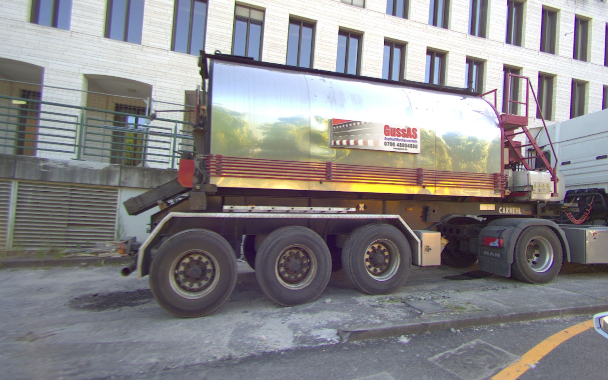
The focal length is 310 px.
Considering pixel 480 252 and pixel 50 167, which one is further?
pixel 50 167

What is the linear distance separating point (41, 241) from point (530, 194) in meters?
10.0

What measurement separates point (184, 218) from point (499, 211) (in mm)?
5667

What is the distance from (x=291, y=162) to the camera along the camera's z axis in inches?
174

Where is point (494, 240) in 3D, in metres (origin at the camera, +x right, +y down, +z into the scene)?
(3.26, 0.80, 5.40)

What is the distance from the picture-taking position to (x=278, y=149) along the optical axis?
4.36m

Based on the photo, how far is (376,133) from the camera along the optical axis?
4721 millimetres

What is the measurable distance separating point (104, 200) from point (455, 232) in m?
7.81

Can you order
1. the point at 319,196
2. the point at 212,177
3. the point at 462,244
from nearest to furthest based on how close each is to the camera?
the point at 212,177, the point at 319,196, the point at 462,244

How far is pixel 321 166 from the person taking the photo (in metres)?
4.54

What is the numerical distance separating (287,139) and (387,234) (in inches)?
78.8

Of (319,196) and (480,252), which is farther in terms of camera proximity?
(480,252)

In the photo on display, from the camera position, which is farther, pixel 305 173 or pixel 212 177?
pixel 305 173

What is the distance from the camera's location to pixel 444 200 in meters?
5.63

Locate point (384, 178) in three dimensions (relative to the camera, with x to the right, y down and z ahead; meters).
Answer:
(1.20, -0.21, 4.80)

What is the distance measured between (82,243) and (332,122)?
6.46 m

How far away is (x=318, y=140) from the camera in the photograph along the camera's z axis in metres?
4.56

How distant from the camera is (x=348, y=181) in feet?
15.3

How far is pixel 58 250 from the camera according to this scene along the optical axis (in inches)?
266

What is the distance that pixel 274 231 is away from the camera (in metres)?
4.10

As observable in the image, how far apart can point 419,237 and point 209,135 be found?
3375 mm

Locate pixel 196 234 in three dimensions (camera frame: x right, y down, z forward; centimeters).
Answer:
(-136, 50, 385)

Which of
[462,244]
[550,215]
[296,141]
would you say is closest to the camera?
[296,141]
